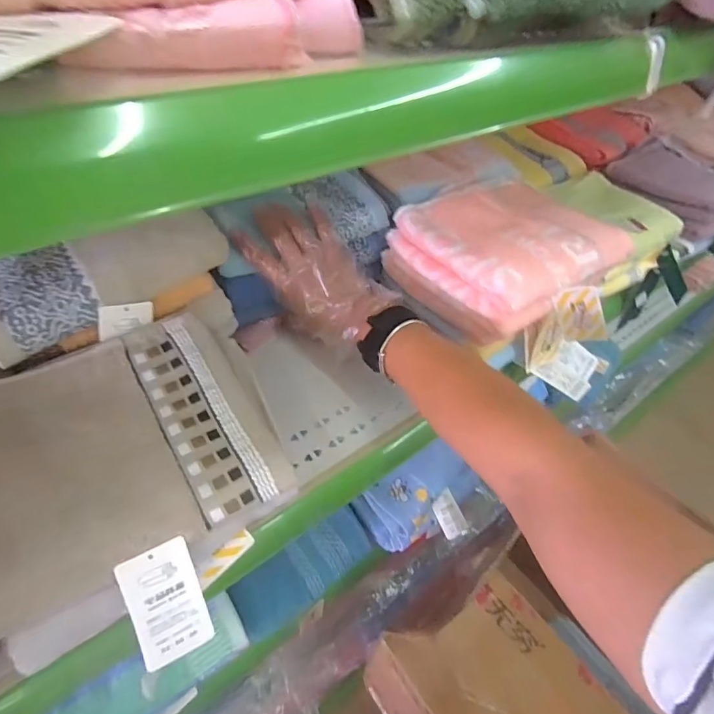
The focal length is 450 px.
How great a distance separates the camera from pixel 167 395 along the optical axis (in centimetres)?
34.3

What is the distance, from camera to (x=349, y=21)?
0.156 m

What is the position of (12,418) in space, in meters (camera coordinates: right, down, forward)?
(-0.229, 0.040, 0.305)

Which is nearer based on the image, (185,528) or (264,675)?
(185,528)

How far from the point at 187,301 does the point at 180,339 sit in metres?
0.046

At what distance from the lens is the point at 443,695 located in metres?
0.552

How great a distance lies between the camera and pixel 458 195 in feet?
1.583

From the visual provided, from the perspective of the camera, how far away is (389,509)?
64.7 centimetres

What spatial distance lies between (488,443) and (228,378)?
0.659 ft

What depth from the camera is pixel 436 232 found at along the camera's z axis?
17.29 inches

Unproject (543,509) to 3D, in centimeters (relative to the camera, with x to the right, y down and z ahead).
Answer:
(11.1, 8.9, 27.2)

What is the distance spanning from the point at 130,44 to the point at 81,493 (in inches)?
10.12

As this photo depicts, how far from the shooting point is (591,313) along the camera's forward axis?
0.419 m

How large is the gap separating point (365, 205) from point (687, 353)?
60.52 inches

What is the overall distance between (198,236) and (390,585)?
74.2 cm

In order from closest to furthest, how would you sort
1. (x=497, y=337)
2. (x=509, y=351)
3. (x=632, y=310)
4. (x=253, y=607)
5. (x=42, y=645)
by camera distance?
(x=42, y=645) < (x=497, y=337) < (x=509, y=351) < (x=253, y=607) < (x=632, y=310)

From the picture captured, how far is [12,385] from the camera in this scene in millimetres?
316

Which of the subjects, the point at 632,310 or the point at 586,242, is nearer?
the point at 586,242

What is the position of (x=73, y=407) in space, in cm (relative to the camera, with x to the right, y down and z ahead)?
(-19.9, 3.4, 32.0)

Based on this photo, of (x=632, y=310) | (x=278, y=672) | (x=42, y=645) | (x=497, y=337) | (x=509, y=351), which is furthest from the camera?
(x=278, y=672)

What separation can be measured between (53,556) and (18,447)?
0.080 metres

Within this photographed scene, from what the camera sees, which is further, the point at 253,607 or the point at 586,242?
the point at 253,607
